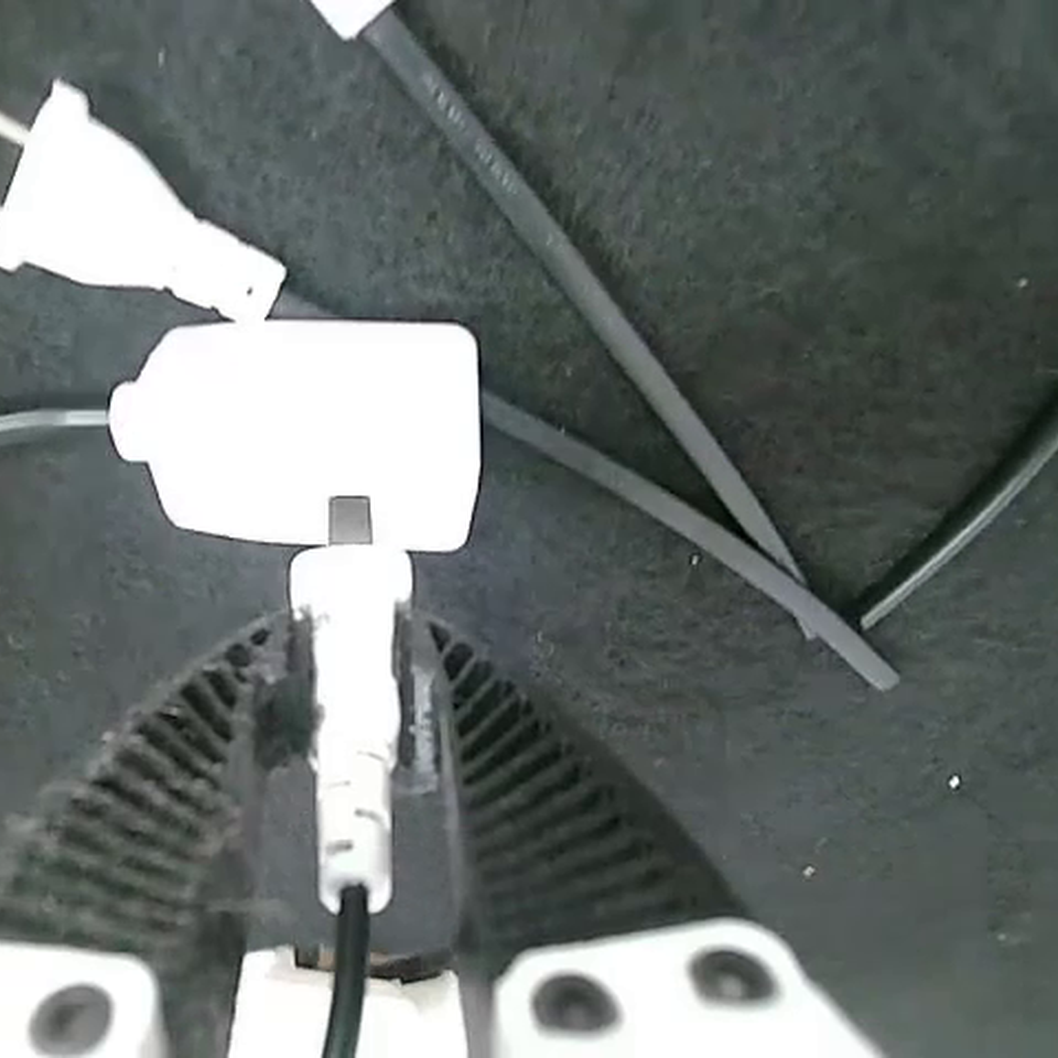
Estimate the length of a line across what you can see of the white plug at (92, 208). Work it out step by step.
True size ≈ 2.2 cm
Opposite edges: (76, 280), (110, 130)
Apparent size = √((110 - 76)² + (280 - 130)²) = 154 px
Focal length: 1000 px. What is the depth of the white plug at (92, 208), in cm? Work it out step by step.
Depth = focal length × true size / apparent size = 1000 × 2.2 / 154 = 14.3 cm
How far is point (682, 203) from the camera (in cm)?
14.2
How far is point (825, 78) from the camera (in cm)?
13.2
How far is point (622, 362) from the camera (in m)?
0.15
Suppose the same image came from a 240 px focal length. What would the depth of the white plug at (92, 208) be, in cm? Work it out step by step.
Depth = focal length × true size / apparent size = 240 × 2.2 / 154 = 3.4 cm
